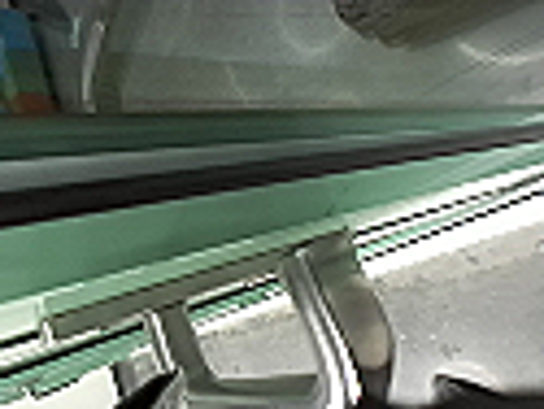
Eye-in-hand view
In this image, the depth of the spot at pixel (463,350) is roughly one hundred twenty-one centimetres.
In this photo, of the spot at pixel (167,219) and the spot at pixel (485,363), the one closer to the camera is the spot at pixel (167,219).
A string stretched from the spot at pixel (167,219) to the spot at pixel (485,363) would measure one hundred thirty centimetres.
